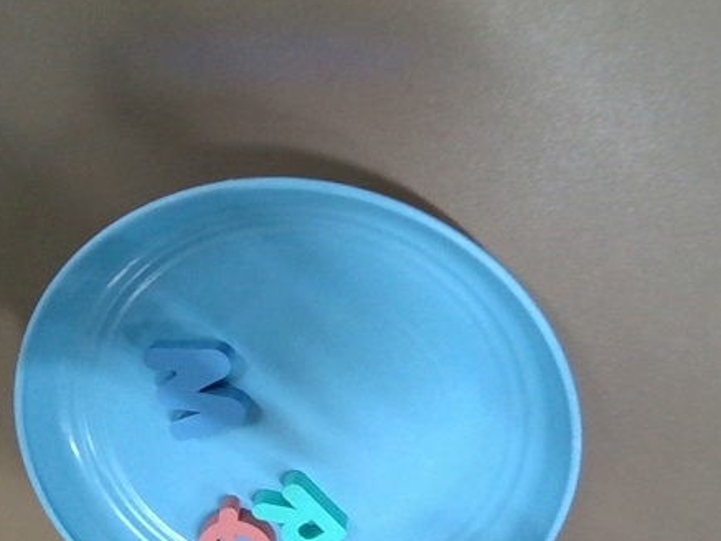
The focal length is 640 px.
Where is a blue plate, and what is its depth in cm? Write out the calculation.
Position in the image: (403, 370)
Opposite edges: (17, 406), (576, 406)
Span in pixels = 576 − 17 = 559 px
Real span ≈ 18.8 cm
Depth = focal length × real span ÷ span in pixels = 640 × 18.8 ÷ 559 = 21.5 cm
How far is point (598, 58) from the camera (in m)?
0.184
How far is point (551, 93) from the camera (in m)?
0.189
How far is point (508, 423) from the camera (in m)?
0.231
